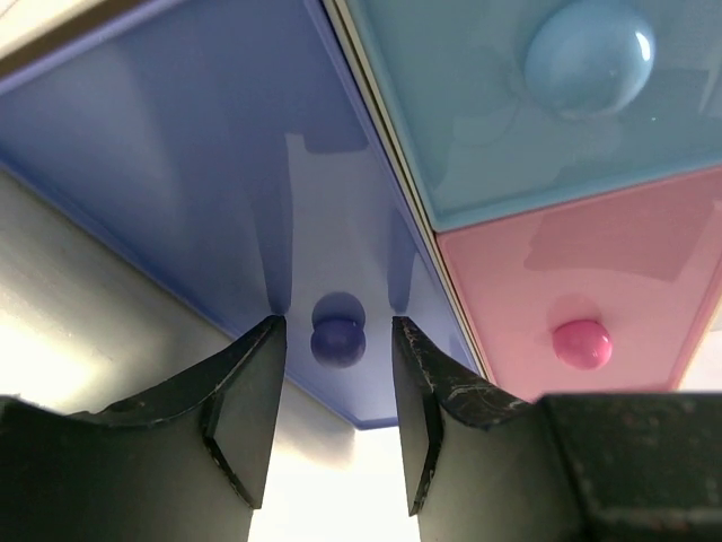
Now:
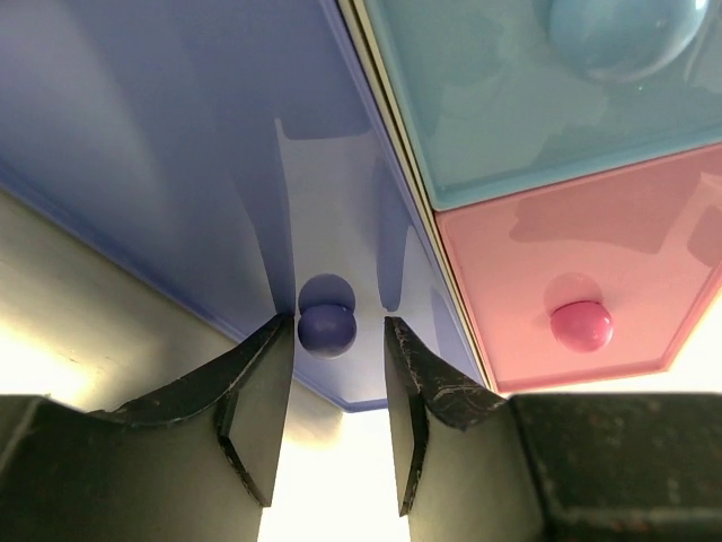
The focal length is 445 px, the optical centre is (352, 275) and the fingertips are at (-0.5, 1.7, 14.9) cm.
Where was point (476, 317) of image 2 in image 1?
[479, 333]
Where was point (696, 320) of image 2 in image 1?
[698, 337]
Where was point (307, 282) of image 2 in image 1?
[321, 299]
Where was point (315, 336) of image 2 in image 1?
[325, 351]
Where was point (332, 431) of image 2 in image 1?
[343, 447]
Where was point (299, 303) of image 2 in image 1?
[312, 317]
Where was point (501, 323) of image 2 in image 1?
[503, 339]
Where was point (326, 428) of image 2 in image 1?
[337, 444]
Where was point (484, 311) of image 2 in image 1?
[486, 327]
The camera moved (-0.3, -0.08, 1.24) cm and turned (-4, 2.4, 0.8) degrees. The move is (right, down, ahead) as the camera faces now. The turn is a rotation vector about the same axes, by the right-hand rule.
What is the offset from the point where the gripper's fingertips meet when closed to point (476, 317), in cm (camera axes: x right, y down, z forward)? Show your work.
Same point in image 1: (479, 333)
Lens distortion: small
With the camera's turn undone = (479, 333) rotated by (4, -2.4, -0.8) degrees = (459, 300)
Disparity in x = 459 - 476 = -17 px
Pixels from centre = 459 - 352 = 107 px
Depth = (focal length · move right - pixels from centre · move ahead) / disparity = (445 · (-0.3) - 107 · 1.24) / (-17) = (-133.5 - 132.68) / (-17) = -266.18 / (-17) = 15.7 cm
Right of the camera = (x - centre x) · depth / focal length = (476 - 352) · 15.7 / 445 = 4.4 cm
Down from the camera = (y - centre y) · depth / focal length = (317 - 275) · 15.7 / 445 = 1.5 cm
Offset = (right, down, depth) - fingertips = (4.4, 1.5, 15.7) - (-0.5, 1.7, 14.9) = (4.9, -0.2, 0.8) cm
Would closing now pinch that exact spot? maybe
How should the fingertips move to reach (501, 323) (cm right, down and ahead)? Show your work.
Same point in image 1: (503, 339)
Lens distortion: small
With the camera's turn undone = (503, 339) rotated by (4, -2.4, -0.8) degrees = (482, 305)
Disparity in x = 482 - 501 = -19 px
Pixels from centre = 482 - 352 = 130 px
Depth = (focal length · move right - pixels from centre · move ahead) / disparity = (445 · (-0.3) - 130 · 1.24) / (-19) = (-133.5 - 161.2) / (-19) = -294.7 / (-19) = 15.5 cm
Right of the camera = (x - centre x) · depth / focal length = (501 - 352) · 15.5 / 445 = 5.2 cm
Down from the camera = (y - centre y) · depth / focal length = (323 - 275) · 15.5 / 445 = 1.7 cm
Offset = (right, down, depth) - fingertips = (5.2, 1.7, 15.5) - (-0.5, 1.7, 14.9) = (5.7, 0.0, 0.6) cm
Would closing now pinch that exact spot? no
